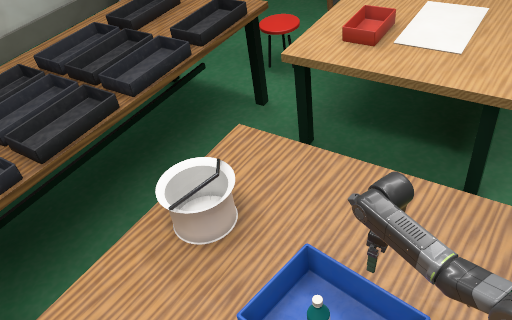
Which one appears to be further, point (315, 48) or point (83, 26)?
point (83, 26)

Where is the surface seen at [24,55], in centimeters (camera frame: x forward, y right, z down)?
(315.2, -158.2, -71.4)

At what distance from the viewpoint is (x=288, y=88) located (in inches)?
157.90

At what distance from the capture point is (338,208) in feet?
6.07

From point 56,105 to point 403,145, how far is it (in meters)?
2.27

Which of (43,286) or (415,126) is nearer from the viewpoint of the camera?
(43,286)

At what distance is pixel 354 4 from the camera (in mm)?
3345

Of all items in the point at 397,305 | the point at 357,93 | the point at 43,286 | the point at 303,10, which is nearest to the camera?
the point at 397,305

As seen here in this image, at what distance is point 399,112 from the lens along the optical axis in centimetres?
356.2

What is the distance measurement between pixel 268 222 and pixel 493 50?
177.2 cm

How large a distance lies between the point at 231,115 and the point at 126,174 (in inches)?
38.52

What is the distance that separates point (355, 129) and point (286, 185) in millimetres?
1641

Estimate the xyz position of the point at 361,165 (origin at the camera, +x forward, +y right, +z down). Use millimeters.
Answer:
(2024, 463, 24)

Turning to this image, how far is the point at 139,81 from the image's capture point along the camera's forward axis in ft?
8.38

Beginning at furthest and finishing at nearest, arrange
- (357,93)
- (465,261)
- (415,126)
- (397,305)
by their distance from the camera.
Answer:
(357,93)
(415,126)
(397,305)
(465,261)

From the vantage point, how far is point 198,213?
1.69 m

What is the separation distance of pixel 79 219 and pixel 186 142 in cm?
97.7

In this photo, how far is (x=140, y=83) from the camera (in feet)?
8.42

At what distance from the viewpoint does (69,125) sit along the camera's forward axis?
7.406 ft

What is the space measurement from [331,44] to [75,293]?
6.834ft

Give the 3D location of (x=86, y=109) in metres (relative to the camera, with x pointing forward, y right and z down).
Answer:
(2.511, -0.923, -0.275)

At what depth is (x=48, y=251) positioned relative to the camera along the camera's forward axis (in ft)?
9.56
